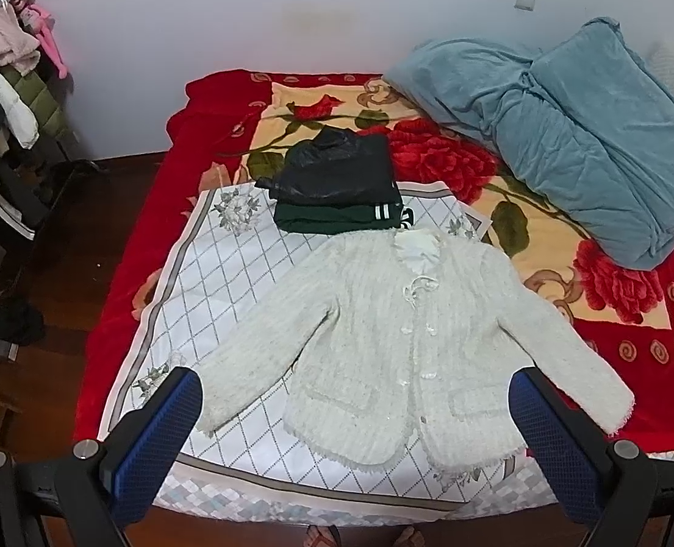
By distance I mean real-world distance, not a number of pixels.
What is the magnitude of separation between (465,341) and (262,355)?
0.45 m

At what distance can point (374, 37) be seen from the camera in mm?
1264

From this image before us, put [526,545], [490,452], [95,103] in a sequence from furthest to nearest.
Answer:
[95,103], [526,545], [490,452]

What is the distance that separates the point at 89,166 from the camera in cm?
174.9

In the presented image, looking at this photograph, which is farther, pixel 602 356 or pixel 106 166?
pixel 106 166

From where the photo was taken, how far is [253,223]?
3.287 feet

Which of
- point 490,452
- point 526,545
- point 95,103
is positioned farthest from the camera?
point 95,103

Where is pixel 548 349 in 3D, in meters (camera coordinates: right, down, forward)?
(0.496, 0.184, 0.764)

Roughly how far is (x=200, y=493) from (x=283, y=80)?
147.7cm

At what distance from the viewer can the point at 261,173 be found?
1103mm

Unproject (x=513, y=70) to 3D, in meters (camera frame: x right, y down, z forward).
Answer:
(0.567, -0.655, 0.969)

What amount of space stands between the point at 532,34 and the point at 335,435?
5.311ft

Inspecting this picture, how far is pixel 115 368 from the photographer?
743mm

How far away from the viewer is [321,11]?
116.7 centimetres

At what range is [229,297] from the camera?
872mm

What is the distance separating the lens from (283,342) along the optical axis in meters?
0.80

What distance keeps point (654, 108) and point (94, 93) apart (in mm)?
2360

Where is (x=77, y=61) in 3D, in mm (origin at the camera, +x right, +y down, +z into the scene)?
(-1243, -986, 1220)

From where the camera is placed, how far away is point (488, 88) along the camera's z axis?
3.216ft

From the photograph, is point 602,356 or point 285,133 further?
point 285,133

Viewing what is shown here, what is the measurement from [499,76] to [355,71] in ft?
2.17

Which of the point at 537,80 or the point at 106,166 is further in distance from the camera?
the point at 106,166

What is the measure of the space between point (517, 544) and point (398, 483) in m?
0.74
